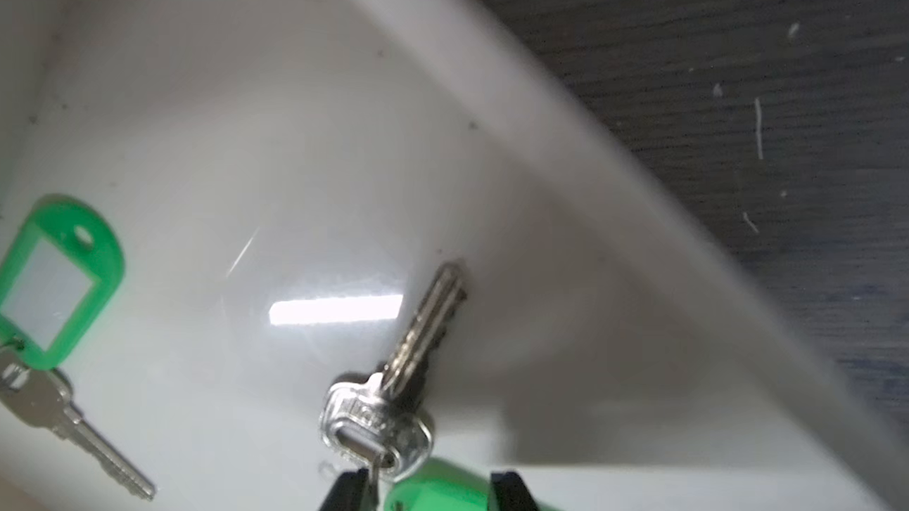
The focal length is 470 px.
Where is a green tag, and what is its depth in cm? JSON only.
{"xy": [61, 271], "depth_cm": 10.7}
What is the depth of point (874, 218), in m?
0.133
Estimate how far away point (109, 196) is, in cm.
9.7
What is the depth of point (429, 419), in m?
0.105
